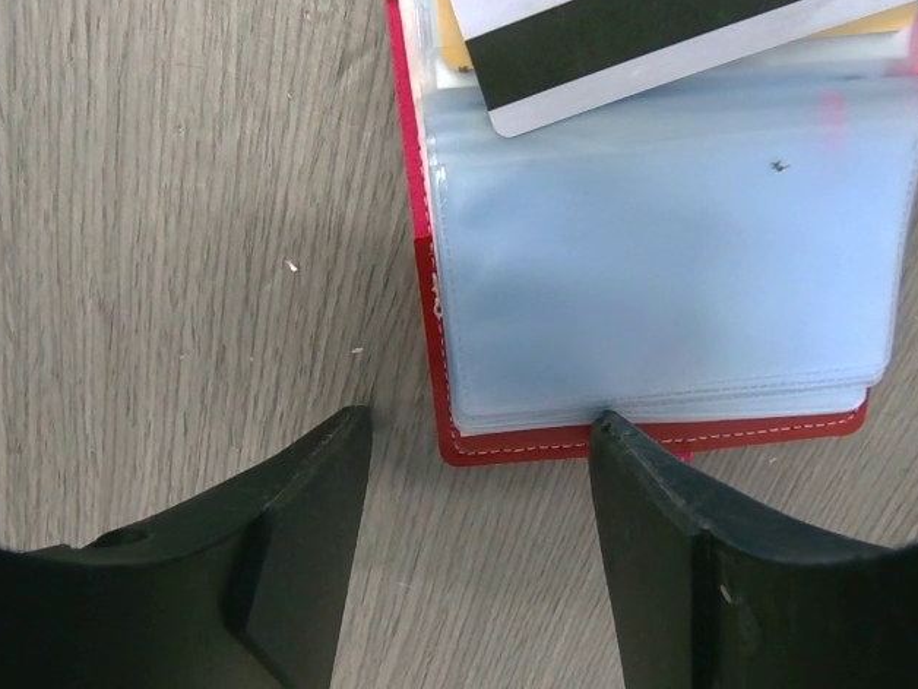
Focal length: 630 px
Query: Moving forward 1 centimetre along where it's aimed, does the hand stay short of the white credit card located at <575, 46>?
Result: Yep
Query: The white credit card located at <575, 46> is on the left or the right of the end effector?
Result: Right
